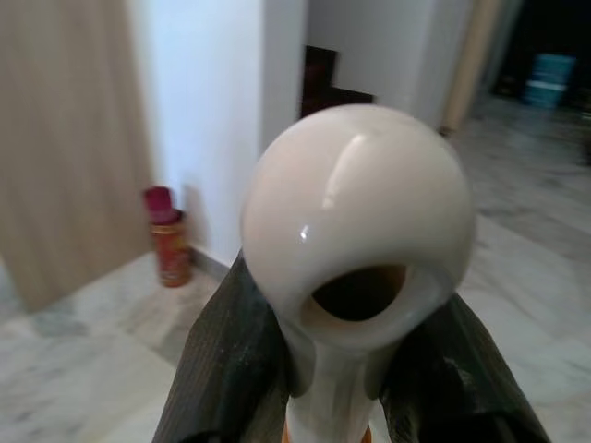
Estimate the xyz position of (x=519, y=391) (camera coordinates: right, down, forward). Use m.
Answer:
(0.038, 0.029, 0.064)

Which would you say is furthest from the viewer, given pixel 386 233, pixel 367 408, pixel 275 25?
pixel 275 25

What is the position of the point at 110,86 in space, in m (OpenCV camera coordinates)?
(-0.481, -0.349, 0.961)

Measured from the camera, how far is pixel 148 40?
92.9 centimetres

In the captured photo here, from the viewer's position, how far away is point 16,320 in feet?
3.260

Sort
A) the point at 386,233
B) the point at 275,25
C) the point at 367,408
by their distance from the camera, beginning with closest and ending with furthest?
1. the point at 386,233
2. the point at 367,408
3. the point at 275,25

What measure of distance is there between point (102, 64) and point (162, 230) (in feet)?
1.442

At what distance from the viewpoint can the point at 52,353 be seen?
91.8 centimetres

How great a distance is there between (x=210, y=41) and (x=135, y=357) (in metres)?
0.769

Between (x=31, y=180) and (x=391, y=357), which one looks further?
(x=31, y=180)

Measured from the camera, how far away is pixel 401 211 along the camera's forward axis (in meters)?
0.056

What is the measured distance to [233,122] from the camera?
2.931 feet

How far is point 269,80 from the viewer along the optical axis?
0.830 m

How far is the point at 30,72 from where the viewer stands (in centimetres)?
82.6

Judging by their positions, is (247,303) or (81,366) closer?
(247,303)

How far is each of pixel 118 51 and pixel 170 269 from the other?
1.960ft

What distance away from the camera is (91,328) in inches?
38.83

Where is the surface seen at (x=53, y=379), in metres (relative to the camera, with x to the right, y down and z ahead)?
(-0.567, 0.364, 0.870)

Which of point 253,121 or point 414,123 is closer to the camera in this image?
point 414,123

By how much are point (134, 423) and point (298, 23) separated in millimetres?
944

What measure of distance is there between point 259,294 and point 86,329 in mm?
1098

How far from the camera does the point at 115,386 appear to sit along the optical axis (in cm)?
86.2

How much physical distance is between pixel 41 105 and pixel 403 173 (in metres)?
1.039
